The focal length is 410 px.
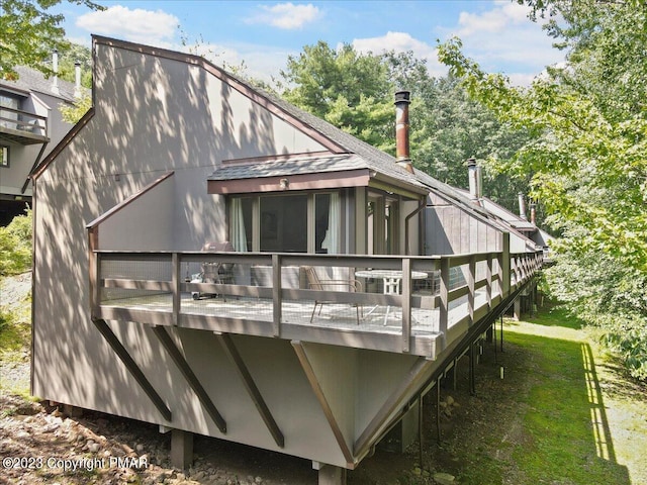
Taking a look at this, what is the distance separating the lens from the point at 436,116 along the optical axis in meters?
39.2

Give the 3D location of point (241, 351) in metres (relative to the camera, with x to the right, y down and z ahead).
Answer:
(-1.14, 1.50, 5.67)

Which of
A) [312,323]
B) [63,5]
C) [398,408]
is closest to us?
[312,323]

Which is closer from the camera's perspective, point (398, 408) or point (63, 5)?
point (398, 408)

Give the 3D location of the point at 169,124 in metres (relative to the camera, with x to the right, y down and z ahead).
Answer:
(-2.82, -2.15, 7.48)

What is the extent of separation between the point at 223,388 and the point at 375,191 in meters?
4.01

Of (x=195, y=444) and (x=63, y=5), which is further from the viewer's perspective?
(x=63, y=5)

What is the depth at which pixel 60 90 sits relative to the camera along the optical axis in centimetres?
2080

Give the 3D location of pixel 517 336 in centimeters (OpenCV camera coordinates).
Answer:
(740, 362, 1566)

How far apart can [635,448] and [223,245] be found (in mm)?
8267

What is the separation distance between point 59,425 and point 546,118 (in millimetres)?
10502

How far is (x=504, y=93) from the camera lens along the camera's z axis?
7.18 metres

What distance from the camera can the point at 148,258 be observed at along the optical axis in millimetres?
5289

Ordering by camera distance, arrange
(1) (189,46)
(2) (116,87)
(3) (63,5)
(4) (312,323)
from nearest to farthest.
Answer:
(4) (312,323) < (2) (116,87) < (3) (63,5) < (1) (189,46)

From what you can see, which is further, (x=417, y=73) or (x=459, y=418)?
(x=417, y=73)

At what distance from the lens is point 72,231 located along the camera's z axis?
26.4 feet

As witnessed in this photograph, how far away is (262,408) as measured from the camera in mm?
5297

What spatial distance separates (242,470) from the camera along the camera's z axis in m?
6.52

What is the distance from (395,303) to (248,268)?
3140 millimetres

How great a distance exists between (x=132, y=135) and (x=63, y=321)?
380 centimetres

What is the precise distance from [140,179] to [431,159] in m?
28.5

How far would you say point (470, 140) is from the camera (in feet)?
113

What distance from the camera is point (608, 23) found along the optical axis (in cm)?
919
